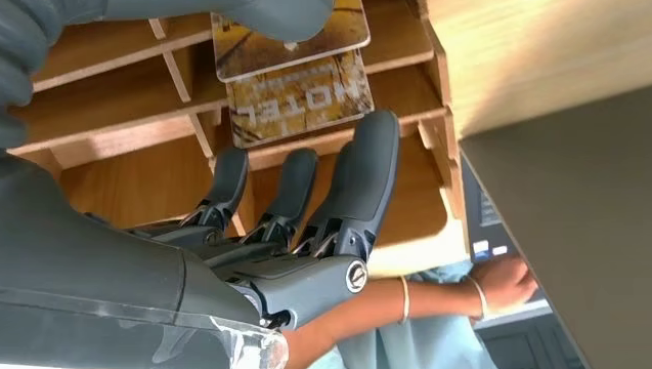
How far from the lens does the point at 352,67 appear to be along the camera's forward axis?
163 millimetres

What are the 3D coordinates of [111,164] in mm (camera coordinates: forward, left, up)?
(251, 123, 12)

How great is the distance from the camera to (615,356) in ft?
0.581

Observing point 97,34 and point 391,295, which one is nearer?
point 97,34

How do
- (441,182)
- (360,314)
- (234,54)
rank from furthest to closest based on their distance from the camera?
1. (360,314)
2. (441,182)
3. (234,54)

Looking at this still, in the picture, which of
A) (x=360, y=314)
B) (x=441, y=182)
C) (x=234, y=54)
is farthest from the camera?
(x=360, y=314)

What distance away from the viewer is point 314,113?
0.537 feet

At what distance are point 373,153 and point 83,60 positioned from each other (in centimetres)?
11.4

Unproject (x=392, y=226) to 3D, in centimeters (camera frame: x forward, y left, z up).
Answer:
(21.0, -3.1, -1.9)

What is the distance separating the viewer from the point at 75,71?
6.31 inches

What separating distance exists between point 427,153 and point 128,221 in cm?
15.7

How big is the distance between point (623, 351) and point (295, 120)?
159 mm

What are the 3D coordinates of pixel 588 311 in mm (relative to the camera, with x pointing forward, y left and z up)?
(200, -118, -57)

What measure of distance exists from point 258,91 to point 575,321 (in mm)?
170

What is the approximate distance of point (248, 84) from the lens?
17.2 cm

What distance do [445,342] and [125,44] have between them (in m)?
0.580

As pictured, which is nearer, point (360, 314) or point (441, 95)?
point (441, 95)

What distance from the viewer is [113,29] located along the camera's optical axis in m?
0.169

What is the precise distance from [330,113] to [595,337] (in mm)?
146

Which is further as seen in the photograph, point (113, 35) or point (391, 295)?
point (391, 295)

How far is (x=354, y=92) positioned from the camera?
162mm

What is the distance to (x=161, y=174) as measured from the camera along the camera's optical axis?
236mm

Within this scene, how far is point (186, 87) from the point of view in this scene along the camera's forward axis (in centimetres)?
17.2
